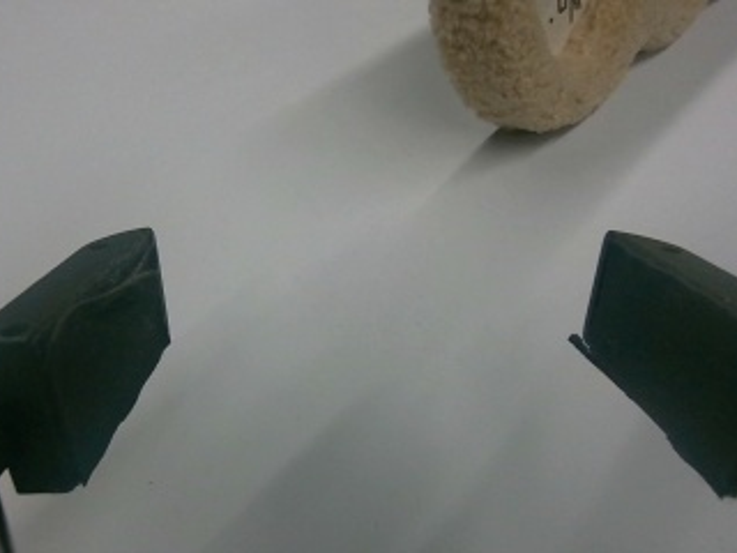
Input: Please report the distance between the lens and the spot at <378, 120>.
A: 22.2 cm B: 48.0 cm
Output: A: 22.2 cm
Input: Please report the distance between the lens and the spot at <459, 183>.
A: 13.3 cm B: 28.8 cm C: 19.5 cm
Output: C: 19.5 cm
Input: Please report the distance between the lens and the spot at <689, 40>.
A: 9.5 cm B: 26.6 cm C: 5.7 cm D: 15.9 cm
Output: B: 26.6 cm
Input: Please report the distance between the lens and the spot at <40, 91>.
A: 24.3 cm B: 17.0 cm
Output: A: 24.3 cm
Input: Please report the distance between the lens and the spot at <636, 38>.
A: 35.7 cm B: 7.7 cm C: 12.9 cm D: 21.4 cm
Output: D: 21.4 cm
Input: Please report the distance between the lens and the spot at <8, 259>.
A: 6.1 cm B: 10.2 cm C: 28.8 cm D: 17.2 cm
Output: D: 17.2 cm
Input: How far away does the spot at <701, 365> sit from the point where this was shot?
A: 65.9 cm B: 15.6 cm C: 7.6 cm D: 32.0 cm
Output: C: 7.6 cm
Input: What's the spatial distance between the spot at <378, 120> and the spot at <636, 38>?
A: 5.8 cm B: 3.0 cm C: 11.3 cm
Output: C: 11.3 cm
